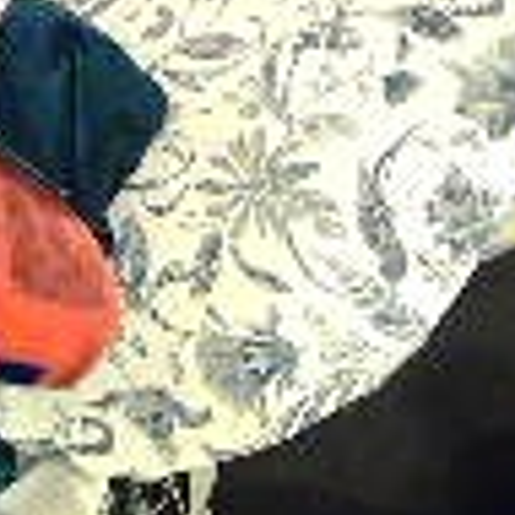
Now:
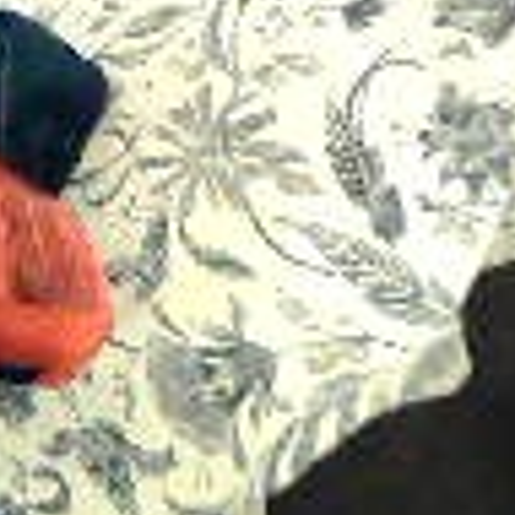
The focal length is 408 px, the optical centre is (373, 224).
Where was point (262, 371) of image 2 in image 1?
[288, 360]
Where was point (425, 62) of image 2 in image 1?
[441, 144]
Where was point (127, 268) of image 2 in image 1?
[183, 270]
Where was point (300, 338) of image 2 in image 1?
[318, 339]
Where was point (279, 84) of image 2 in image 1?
[323, 139]
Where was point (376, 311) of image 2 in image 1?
[374, 329]
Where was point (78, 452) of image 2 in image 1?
[125, 407]
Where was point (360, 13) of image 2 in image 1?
[397, 87]
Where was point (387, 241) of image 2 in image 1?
[389, 281]
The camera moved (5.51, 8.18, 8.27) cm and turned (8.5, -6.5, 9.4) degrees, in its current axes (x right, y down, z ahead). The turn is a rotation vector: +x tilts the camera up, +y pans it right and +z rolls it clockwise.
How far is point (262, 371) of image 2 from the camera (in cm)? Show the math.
In image 1: (288, 360)
Lens distortion: too large to triangulate
Estimated depth ≈ 23.4 cm
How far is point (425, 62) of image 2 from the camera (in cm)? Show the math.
In image 1: (441, 144)
Lens distortion: too large to triangulate
Estimated depth ≈ 26.9 cm
